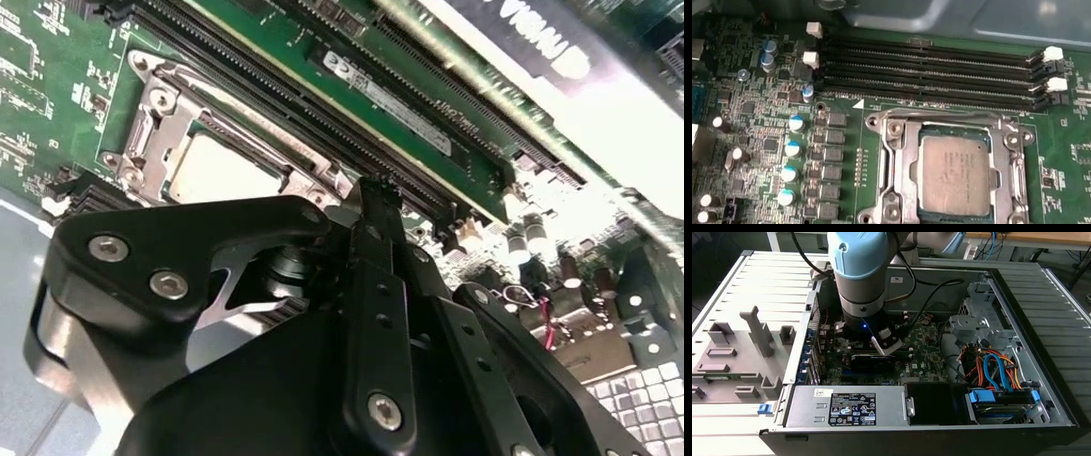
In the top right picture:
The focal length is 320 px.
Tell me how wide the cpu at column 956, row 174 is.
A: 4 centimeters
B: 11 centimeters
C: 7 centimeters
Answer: A
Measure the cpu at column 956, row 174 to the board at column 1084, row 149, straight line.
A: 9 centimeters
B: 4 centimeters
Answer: A
